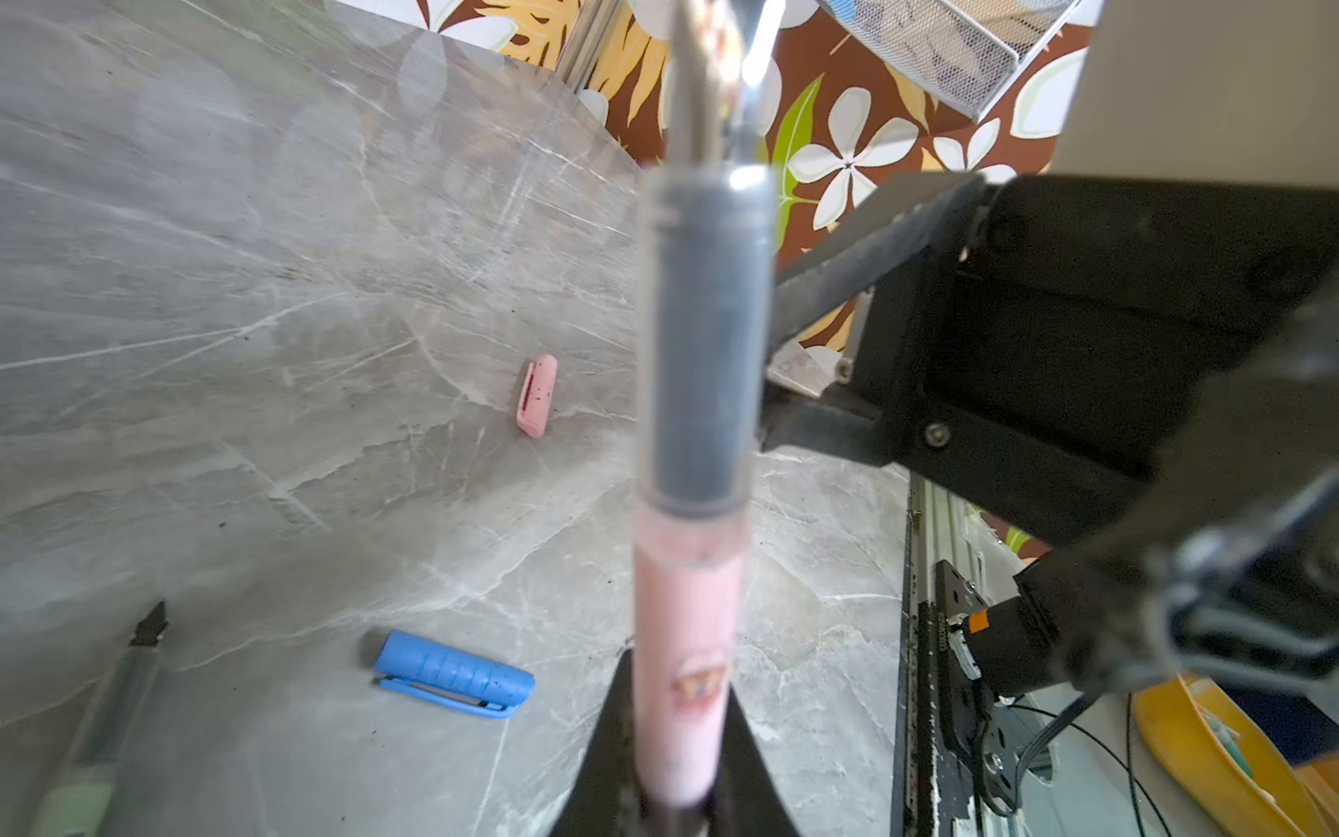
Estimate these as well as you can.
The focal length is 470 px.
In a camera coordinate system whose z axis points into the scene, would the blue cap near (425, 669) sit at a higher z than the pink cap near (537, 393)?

No

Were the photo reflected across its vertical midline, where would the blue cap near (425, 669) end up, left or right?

Right

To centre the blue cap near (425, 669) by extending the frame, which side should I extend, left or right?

Left

